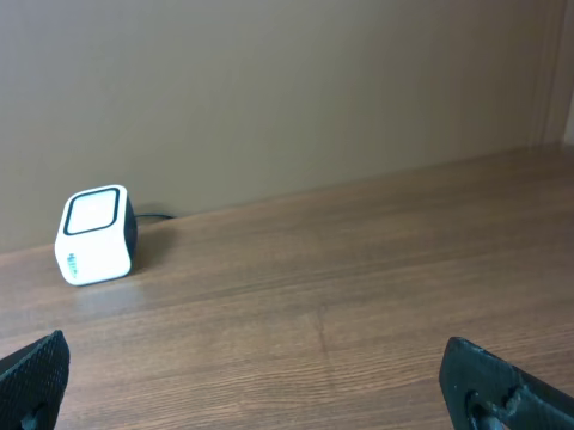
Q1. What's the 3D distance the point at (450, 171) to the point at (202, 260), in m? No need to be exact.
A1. In the real scene, the point at (450, 171) and the point at (202, 260) are separated by 0.42 m, point to point.

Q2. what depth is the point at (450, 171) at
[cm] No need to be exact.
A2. Measured from the camera, the point at (450, 171) is 64 cm away.

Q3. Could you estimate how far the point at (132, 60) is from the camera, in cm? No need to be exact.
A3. The camera is separated from the point at (132, 60) by 52 cm.

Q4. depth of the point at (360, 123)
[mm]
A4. The camera sees the point at (360, 123) at a depth of 611 mm.

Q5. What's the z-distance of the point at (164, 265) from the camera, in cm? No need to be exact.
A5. The point at (164, 265) has a depth from the camera of 50 cm.

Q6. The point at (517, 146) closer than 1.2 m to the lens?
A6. Yep

